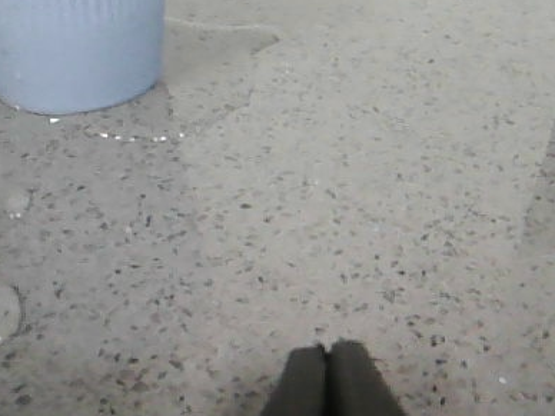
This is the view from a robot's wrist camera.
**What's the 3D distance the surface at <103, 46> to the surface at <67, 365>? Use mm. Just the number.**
105

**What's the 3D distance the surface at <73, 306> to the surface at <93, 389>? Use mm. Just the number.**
25

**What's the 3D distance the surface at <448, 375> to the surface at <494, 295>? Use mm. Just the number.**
29

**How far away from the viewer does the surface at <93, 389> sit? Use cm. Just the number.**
14.6

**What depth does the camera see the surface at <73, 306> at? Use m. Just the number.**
0.164

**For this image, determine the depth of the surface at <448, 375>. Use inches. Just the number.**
5.9

